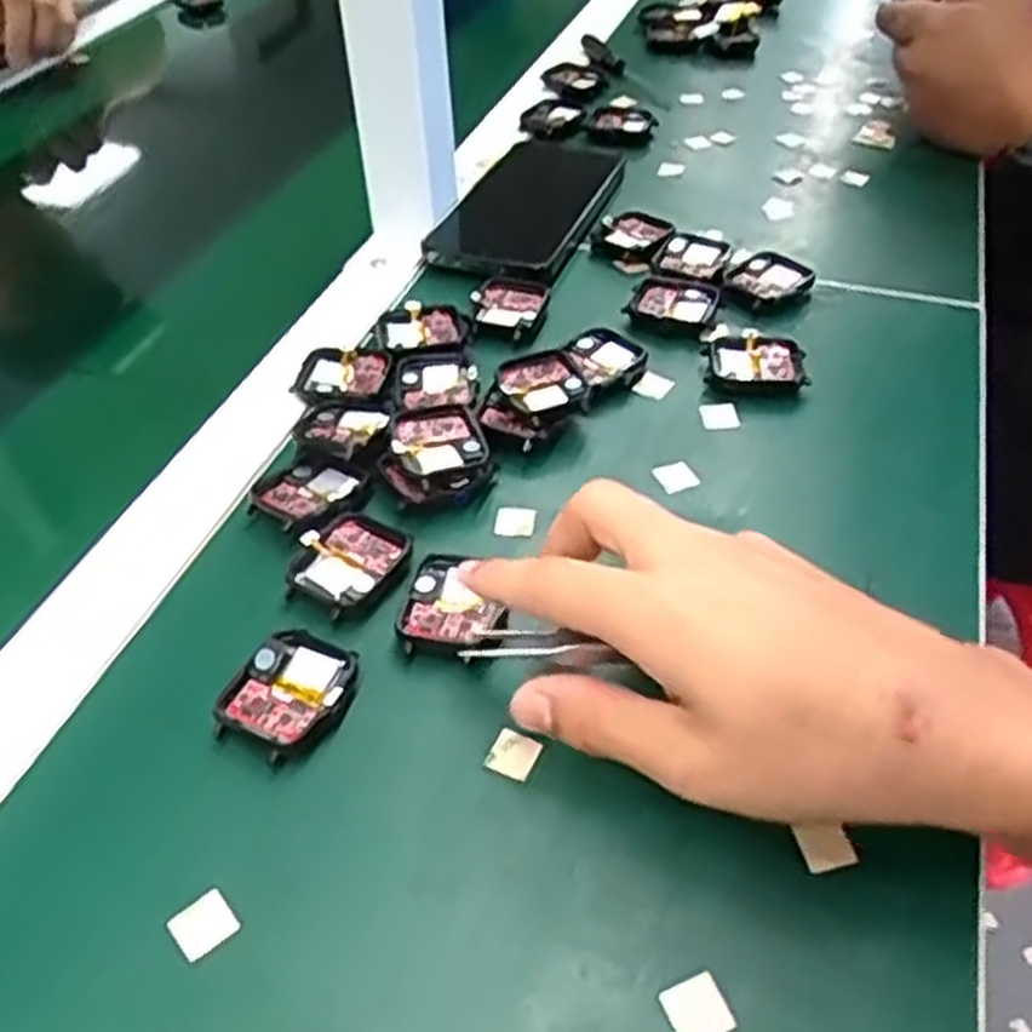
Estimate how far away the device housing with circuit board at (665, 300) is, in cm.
50.0
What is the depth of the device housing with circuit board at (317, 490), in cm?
39.8
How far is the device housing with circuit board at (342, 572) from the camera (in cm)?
37.0
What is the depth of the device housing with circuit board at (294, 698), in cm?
32.8
